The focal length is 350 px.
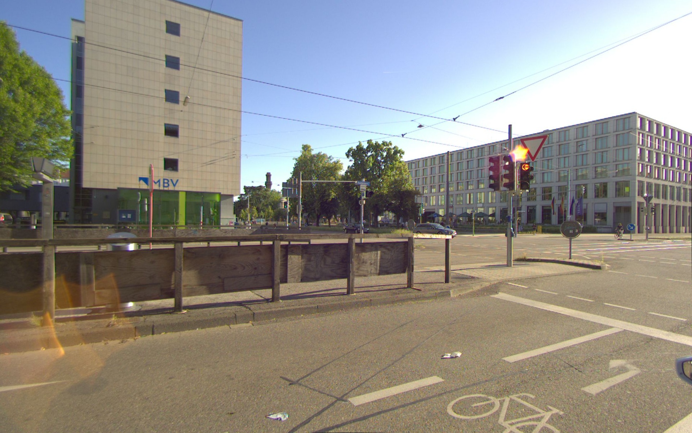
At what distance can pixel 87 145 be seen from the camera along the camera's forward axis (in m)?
32.3

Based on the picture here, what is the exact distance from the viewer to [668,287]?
321 inches

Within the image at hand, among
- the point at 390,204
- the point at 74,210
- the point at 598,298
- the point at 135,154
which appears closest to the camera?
the point at 598,298

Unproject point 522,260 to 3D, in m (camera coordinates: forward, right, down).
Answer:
(12.32, 6.05, 1.37)

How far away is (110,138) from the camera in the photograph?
33190mm

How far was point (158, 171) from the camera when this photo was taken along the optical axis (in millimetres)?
35162

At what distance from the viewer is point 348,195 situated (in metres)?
71.4

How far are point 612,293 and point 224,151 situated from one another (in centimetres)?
3724

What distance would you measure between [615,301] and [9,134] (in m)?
33.0

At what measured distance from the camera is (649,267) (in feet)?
37.7

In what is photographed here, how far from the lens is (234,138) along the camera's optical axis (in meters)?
38.9

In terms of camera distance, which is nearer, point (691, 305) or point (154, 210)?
point (691, 305)

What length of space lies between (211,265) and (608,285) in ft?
28.1

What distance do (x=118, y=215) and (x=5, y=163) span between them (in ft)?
26.1

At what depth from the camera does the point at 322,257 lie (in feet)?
20.3

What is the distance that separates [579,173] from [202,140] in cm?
7782

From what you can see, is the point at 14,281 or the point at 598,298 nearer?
the point at 14,281

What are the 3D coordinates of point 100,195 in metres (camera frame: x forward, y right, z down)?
(33.10, -23.19, -2.10)

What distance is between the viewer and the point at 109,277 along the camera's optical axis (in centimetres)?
465

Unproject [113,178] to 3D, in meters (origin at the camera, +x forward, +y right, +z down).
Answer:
(33.32, -22.10, -3.66)

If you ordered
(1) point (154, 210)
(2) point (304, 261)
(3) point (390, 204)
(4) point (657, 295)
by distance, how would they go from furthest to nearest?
(3) point (390, 204), (1) point (154, 210), (4) point (657, 295), (2) point (304, 261)

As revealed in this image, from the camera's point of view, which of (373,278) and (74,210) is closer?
(373,278)

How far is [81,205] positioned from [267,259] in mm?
48934
